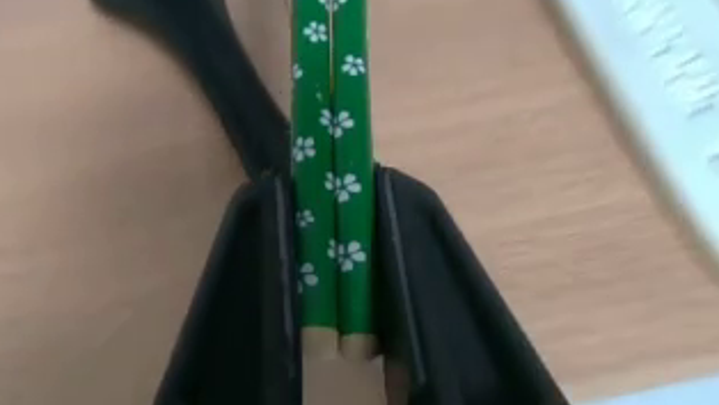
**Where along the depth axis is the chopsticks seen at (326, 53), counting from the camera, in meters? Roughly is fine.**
0.15

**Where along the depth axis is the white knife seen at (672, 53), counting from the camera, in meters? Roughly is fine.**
0.23

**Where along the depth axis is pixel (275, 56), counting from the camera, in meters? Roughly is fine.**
0.25

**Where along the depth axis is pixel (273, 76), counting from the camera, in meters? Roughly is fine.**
0.24

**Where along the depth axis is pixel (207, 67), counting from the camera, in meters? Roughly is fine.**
0.24

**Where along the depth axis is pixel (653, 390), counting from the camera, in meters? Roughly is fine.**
0.19

